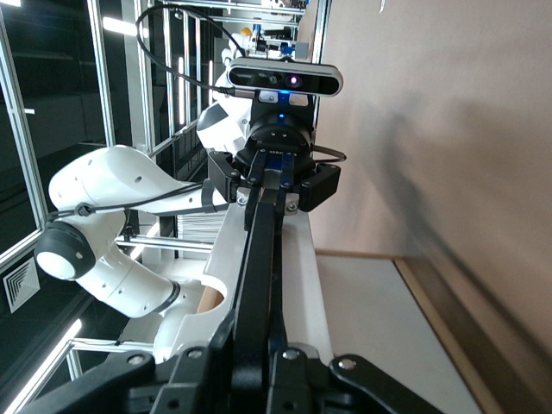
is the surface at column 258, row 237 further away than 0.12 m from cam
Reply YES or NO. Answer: YES
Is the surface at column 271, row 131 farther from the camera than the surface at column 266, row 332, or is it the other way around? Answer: the surface at column 271, row 131
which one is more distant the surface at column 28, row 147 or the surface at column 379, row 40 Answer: the surface at column 28, row 147
